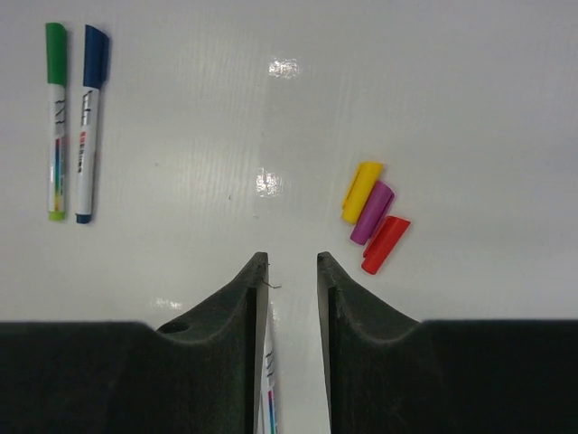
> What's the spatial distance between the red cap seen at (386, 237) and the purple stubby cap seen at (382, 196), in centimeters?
About 2.6cm
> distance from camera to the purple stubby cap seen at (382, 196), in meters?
About 0.222m
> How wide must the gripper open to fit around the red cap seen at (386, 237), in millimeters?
About 14mm
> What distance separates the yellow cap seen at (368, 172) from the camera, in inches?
About 8.7in
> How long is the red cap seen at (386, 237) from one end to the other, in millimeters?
About 39mm
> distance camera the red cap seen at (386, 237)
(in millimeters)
About 224mm
